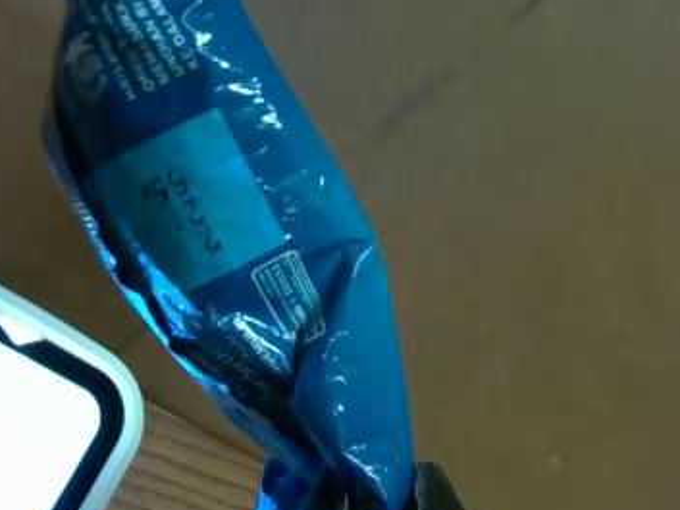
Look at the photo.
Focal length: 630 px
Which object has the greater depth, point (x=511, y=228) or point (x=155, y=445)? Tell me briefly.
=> Looks like point (x=155, y=445).
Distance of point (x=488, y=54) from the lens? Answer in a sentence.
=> The camera is 18.1 centimeters from point (x=488, y=54).
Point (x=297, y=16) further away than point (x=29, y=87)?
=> no
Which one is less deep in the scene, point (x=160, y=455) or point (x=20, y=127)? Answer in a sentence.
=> It's point (x=20, y=127).
